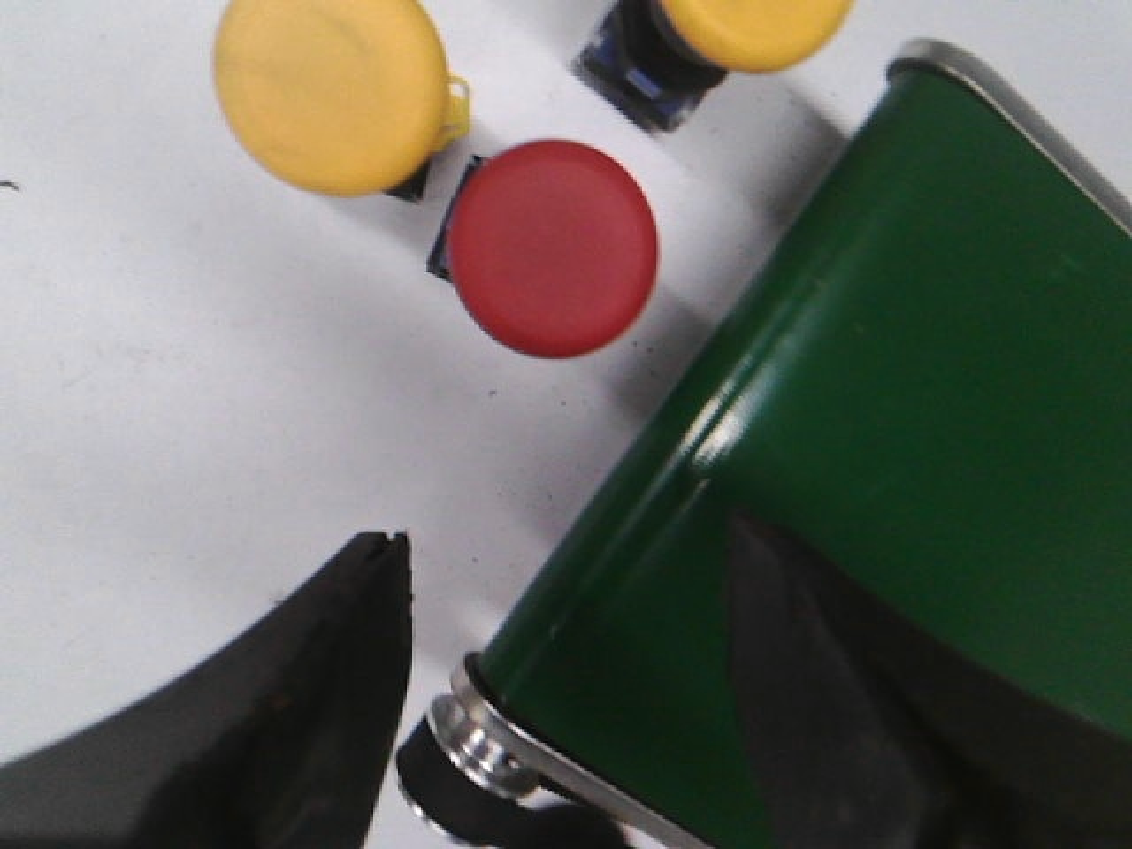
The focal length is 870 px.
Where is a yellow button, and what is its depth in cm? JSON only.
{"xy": [340, 96], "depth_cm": 14.4}
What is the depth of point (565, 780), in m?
0.173
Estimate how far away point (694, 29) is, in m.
0.153
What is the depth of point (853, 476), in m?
0.176
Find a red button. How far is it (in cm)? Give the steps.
Location: (552, 237)
Edges: (552, 140), (552, 356)
Span in pixels = 356 - 140 = 216 px
True span: about 3.8 cm
Depth = focal length * true span / span in pixels = 870 * 3.8 / 216 = 15.3 cm
